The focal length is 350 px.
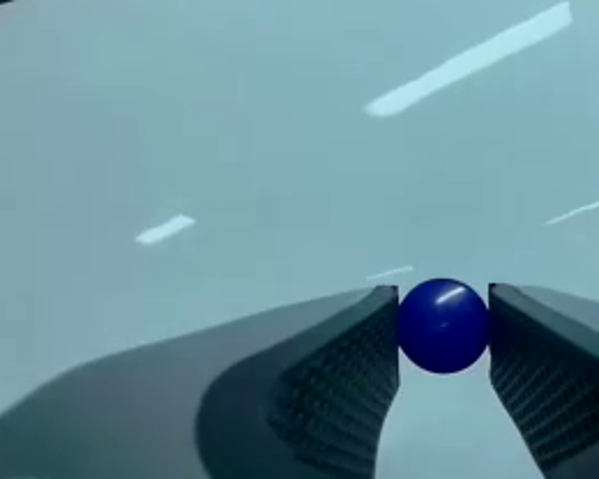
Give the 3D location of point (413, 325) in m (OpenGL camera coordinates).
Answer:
(0.035, -0.030, -0.114)

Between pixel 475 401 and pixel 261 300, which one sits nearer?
pixel 475 401

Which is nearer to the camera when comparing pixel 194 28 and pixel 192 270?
pixel 192 270

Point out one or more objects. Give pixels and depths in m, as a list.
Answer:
- round blue magnet [445,328]: 0.110 m

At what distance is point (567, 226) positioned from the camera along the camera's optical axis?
17.6 cm

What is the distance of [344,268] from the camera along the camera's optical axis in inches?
8.08

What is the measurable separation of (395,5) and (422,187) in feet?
0.56

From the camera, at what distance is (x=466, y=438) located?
17.0 centimetres

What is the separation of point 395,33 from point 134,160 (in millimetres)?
216

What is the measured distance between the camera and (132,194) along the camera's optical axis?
0.25 meters

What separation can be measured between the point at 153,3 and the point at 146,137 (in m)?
0.15

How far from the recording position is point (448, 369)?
0.375 ft

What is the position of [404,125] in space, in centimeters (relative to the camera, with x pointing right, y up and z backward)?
(6.6, 7.3, -21.5)

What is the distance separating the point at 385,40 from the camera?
9.26 inches

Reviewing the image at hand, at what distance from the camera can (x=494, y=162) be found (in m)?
0.20

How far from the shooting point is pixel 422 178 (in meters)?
0.20

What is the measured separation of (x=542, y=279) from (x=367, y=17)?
9.45 inches

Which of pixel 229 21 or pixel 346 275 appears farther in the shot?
pixel 229 21
